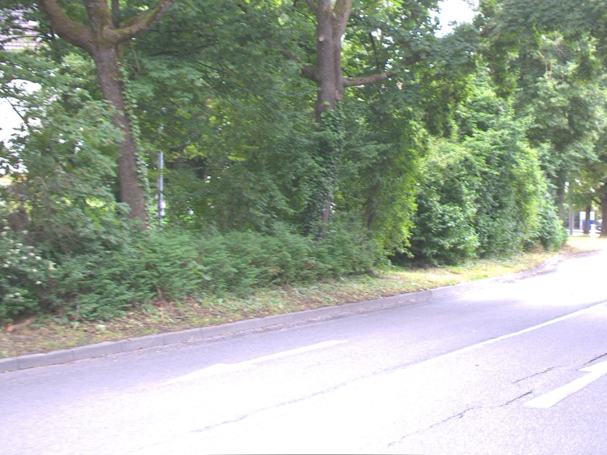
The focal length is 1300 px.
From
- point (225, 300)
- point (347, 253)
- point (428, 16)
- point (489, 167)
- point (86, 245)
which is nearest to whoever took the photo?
point (86, 245)

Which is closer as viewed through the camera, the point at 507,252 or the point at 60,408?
the point at 60,408

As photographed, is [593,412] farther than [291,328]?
No

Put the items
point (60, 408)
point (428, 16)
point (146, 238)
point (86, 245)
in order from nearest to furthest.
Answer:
point (60, 408) < point (86, 245) < point (146, 238) < point (428, 16)

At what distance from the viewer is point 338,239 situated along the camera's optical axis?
2357 centimetres

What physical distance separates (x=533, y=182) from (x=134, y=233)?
26.7 m

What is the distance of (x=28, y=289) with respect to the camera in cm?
1473

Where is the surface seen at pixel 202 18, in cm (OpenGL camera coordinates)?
(-157, 325, -2026)

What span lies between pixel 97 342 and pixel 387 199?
13.2 meters

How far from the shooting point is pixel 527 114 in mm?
37822

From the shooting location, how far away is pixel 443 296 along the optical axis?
25605mm

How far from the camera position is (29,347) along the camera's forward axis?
536 inches

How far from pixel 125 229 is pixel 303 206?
8041 millimetres

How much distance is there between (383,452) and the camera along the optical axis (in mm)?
8482

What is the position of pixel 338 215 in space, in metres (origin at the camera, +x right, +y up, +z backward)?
(0.66, 0.23, -24.53)

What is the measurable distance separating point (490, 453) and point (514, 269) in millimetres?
25158

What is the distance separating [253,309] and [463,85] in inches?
433

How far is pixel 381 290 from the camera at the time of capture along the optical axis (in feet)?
77.3

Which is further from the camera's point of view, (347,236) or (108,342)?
(347,236)

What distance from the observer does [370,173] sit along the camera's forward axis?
26.6 metres

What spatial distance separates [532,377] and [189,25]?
9788 mm

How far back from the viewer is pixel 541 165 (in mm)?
41859

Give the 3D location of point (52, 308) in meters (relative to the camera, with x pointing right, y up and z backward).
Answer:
(-2.99, -0.96, -15.49)
